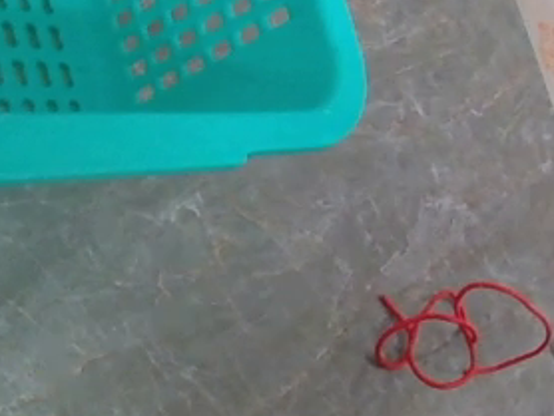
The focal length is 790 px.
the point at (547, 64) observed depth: 674 mm.
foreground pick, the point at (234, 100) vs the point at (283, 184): The point at (234, 100).
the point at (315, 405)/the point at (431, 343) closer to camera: The point at (315, 405).
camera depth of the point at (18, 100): 307 mm.
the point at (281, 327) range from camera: 351 mm.
